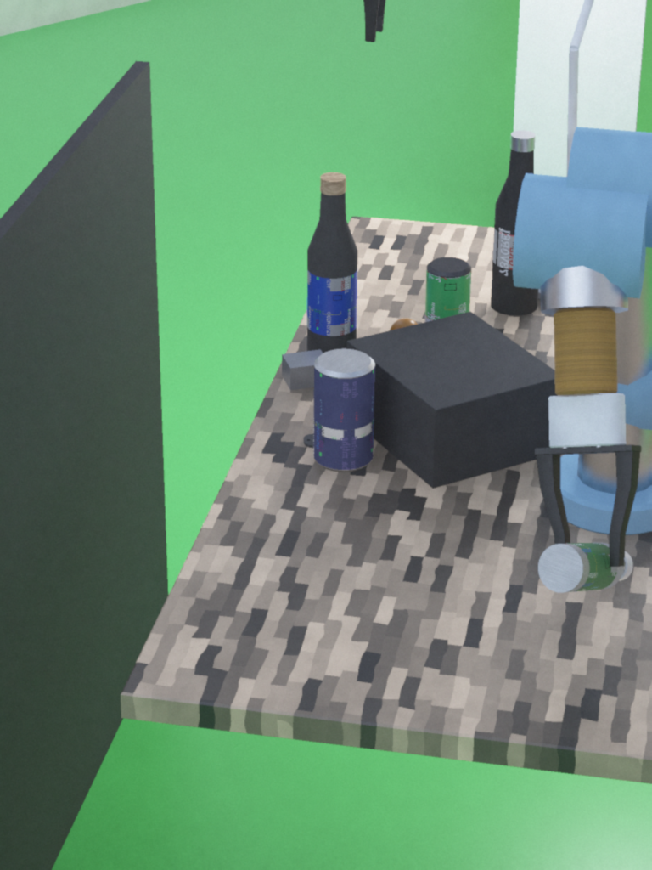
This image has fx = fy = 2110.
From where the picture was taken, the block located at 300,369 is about 8.1 feet away.
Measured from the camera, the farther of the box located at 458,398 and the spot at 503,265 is the spot at 503,265.
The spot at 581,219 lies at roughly 6.3 feet from the camera.
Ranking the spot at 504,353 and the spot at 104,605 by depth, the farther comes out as the spot at 104,605.
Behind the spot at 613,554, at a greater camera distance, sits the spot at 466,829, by 3.2 feet.
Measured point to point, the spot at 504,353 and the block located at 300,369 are 0.9 feet apart.
